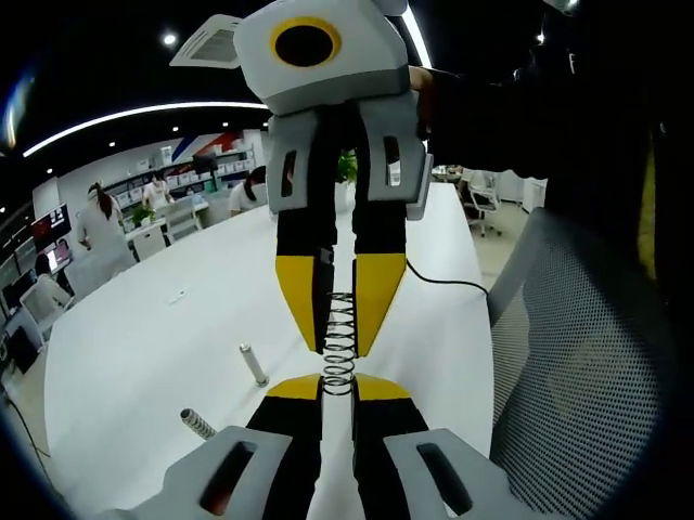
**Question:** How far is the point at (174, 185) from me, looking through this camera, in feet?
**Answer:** In this image, the depth of the point at (174, 185) is roughly 12.7 feet.

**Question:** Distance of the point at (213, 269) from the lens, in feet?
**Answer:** From where the picture was taken, the point at (213, 269) is about 1.8 feet away.

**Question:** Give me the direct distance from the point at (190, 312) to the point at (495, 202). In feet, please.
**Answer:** As the crow flies, the point at (190, 312) to the point at (495, 202) is 10.6 feet.

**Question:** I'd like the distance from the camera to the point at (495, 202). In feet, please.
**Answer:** The point at (495, 202) lies at roughly 8.0 feet from the camera.

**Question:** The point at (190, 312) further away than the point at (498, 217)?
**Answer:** No

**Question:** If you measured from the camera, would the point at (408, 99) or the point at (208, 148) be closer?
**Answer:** Of the point at (208, 148) and the point at (408, 99), the one nearer the lens is the point at (408, 99).

